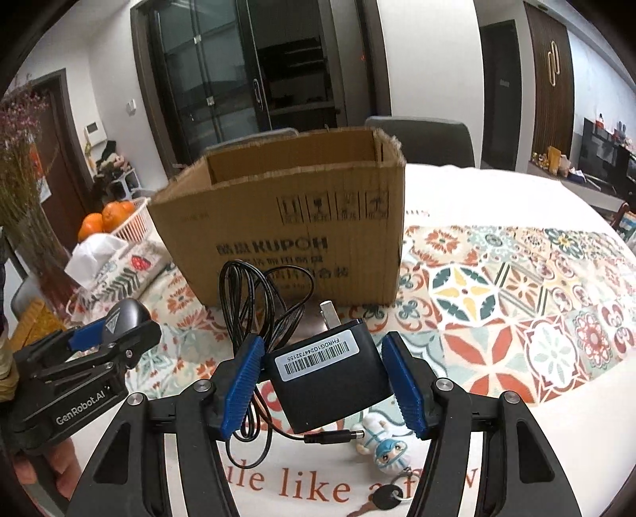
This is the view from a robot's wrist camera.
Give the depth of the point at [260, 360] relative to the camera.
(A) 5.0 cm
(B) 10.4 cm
(B) 10.4 cm
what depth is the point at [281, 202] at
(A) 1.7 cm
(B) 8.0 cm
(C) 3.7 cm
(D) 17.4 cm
(D) 17.4 cm
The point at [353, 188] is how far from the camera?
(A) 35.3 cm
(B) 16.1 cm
(B) 16.1 cm
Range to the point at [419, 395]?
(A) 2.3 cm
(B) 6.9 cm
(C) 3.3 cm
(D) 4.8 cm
(B) 6.9 cm
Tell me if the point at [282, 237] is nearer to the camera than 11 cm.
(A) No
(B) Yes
(A) No
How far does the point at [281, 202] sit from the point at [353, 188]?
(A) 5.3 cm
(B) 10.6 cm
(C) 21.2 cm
(A) 5.3 cm
